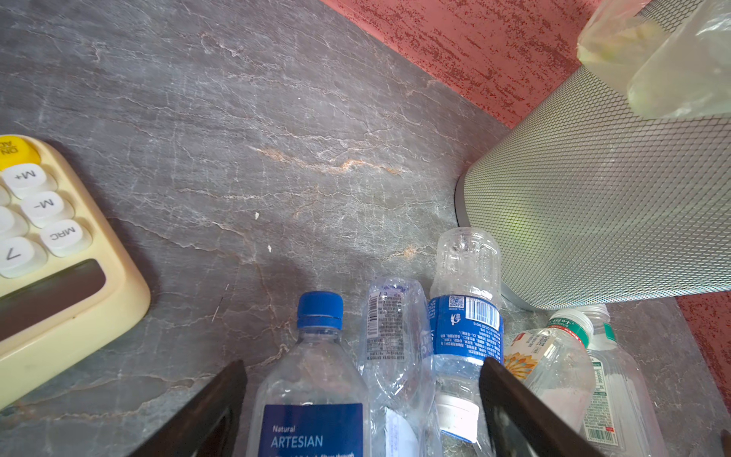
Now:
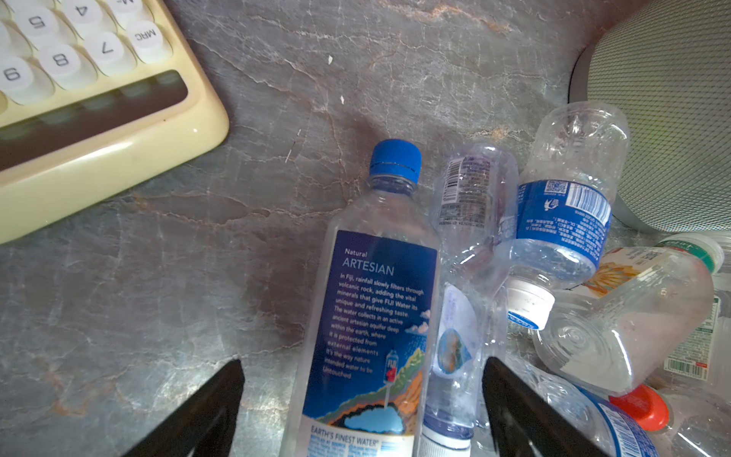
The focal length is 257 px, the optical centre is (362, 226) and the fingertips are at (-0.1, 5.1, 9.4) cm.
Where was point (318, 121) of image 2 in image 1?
[246, 272]
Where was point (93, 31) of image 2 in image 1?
[1, 238]
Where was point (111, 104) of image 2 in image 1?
[11, 305]
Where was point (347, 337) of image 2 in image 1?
out of view
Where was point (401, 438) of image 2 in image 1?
out of view
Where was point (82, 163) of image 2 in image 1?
out of view
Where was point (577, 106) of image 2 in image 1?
[459, 230]
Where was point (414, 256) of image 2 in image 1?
[340, 418]
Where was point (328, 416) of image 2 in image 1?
out of view
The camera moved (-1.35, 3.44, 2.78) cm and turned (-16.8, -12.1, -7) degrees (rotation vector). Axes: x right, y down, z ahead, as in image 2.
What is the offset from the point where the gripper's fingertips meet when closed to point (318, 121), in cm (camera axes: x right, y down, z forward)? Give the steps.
Match in image 1: (246, 272)
Lens distortion: small, but non-square pixels can throw off triangulation
Estimated depth: about 18.3 cm
Right of the camera: about -3.2 cm
Down from the camera: about -7.0 cm
Offset = (right, down, depth) - fingertips = (-3.2, -7.0, 18.3) - (-0.1, 5.1, 9.4) = (-3.1, -12.1, 8.9) cm
Is that point where the fingertips would close? no
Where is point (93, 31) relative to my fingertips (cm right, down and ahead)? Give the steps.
Match in image 1: (1, 238)
Lens distortion: small, but non-square pixels can throw off triangulation
Estimated depth: about 12.7 cm
Right of the camera: about -13.4 cm
Down from the camera: about -9.1 cm
Offset = (right, down, depth) - fingertips = (-13.4, -9.1, 12.7) - (-0.1, 5.1, 9.4) = (-13.3, -14.2, 3.3) cm
Is that point where the fingertips would close? no
